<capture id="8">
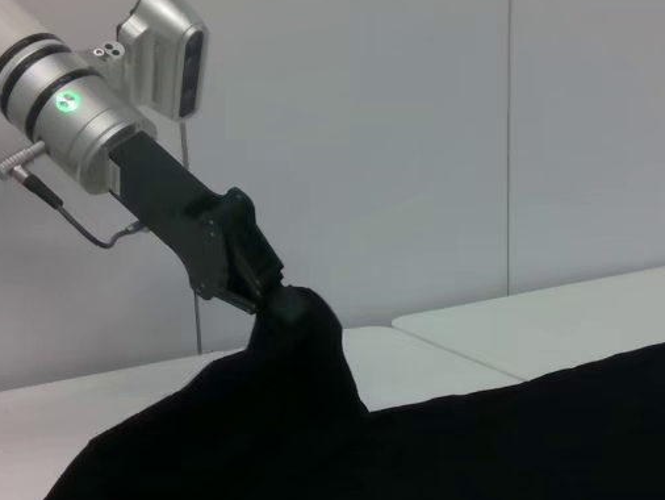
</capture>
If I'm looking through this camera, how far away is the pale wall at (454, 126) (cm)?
around 91.3 centimeters
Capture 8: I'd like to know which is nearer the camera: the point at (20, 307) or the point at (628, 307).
the point at (20, 307)
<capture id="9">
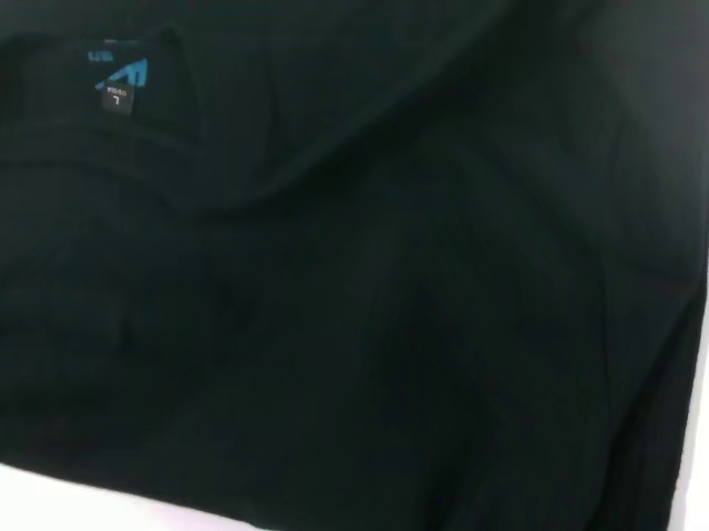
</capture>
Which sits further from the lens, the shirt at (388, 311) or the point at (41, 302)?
the point at (41, 302)
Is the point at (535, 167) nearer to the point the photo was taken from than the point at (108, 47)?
yes
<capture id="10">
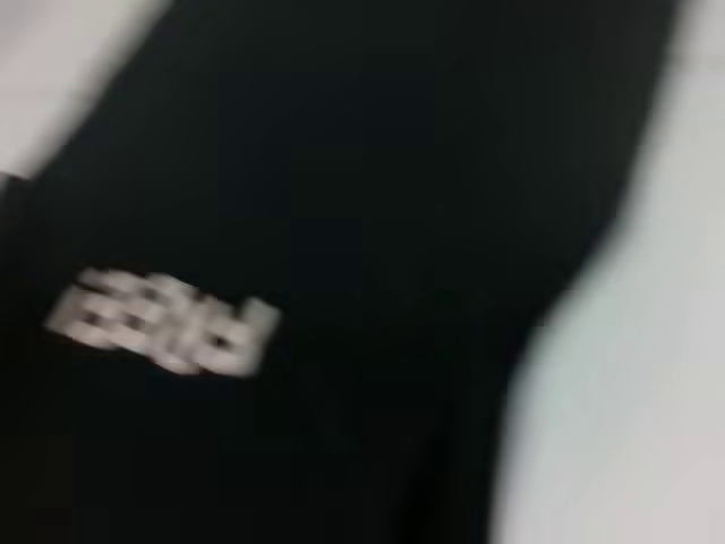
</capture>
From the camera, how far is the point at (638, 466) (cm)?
around 29.0 centimeters
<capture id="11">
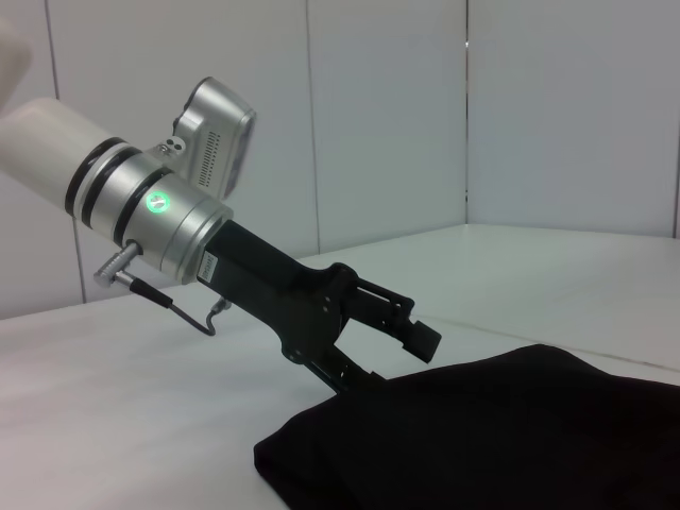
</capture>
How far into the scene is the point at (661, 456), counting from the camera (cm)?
around 36.4 centimeters
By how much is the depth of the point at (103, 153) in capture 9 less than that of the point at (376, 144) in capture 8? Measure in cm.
54.8 centimeters
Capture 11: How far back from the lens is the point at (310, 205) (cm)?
around 107.0 centimeters
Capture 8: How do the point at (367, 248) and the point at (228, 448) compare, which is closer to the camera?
the point at (228, 448)
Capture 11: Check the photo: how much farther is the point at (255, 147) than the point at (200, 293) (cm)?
around 14.2 centimeters
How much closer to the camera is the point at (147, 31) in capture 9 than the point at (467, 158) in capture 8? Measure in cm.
57.8 centimeters
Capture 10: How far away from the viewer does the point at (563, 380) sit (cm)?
around 32.6 centimeters
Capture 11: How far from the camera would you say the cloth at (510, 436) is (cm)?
around 39.3 centimeters
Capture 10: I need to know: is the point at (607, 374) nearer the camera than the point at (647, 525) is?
no
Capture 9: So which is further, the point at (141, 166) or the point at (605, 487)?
the point at (141, 166)
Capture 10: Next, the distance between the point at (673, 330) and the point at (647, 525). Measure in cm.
around 9.0 centimeters
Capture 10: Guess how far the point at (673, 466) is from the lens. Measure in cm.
around 28.4 centimeters
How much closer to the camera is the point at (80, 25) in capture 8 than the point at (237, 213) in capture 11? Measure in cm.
25.3 centimeters
